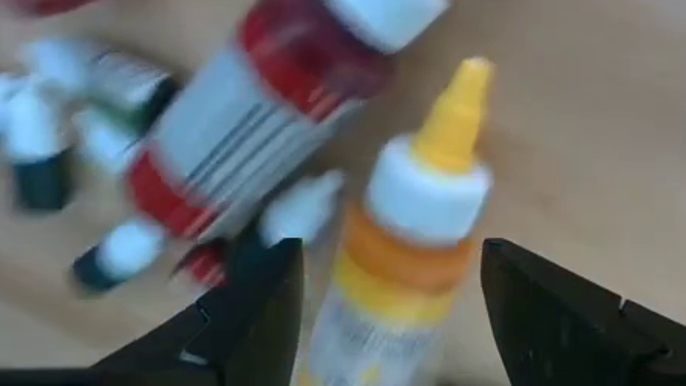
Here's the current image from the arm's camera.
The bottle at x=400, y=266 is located 0.5 cm from the end effector's fingertips.
